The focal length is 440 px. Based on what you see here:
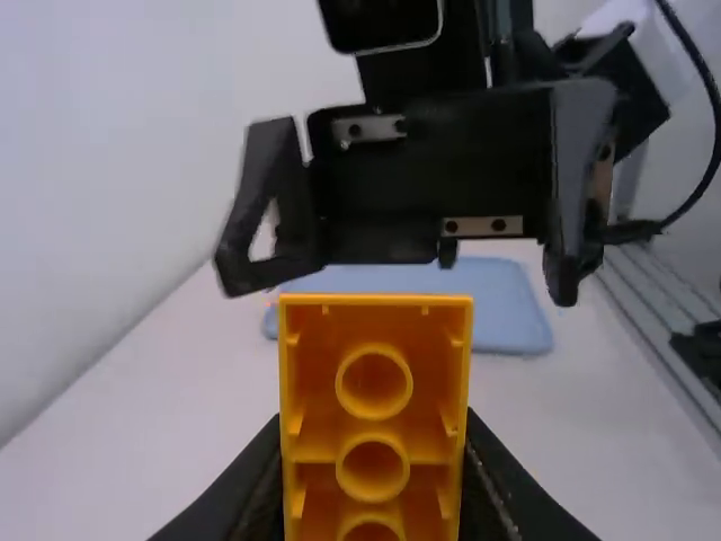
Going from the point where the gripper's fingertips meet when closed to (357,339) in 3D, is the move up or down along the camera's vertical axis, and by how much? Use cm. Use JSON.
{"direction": "up", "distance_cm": 2.2}

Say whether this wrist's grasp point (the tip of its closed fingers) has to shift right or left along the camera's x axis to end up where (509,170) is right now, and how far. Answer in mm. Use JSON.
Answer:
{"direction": "right", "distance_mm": 53}

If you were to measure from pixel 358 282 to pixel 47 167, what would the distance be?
1.425 ft

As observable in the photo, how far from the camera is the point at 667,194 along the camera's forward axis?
31.34 inches

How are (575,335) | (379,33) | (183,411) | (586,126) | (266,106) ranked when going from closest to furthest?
(586,126)
(379,33)
(183,411)
(575,335)
(266,106)

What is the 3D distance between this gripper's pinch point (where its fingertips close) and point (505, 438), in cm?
37.6

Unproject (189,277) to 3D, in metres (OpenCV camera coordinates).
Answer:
(-0.310, 0.005, 0.754)

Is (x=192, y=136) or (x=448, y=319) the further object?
(x=192, y=136)

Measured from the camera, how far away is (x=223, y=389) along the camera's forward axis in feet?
1.616

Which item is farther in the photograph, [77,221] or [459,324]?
[77,221]

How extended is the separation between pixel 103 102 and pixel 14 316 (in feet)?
0.938

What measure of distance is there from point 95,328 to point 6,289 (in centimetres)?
13.4

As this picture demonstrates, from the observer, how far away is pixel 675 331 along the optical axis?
0.541 metres

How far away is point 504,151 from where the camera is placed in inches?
6.47

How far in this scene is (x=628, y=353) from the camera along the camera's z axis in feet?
1.795

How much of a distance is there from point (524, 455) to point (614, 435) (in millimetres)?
99

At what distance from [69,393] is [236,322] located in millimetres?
209

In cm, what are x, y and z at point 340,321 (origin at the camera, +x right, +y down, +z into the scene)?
(-0.5, 0.9, 8.1)

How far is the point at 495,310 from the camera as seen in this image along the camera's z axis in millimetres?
637

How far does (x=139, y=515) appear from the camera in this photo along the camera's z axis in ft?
1.160

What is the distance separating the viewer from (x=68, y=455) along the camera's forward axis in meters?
0.409

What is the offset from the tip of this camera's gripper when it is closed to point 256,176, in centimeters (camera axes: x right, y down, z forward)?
(-3.8, -6.7, 5.0)

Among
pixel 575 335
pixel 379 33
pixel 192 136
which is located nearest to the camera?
pixel 379 33

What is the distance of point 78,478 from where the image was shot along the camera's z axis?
38.6cm

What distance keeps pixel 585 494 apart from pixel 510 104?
35.1 centimetres

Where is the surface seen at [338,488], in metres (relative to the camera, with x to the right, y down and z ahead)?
(-0.006, 0.041, 0.084)

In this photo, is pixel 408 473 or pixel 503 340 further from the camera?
pixel 503 340
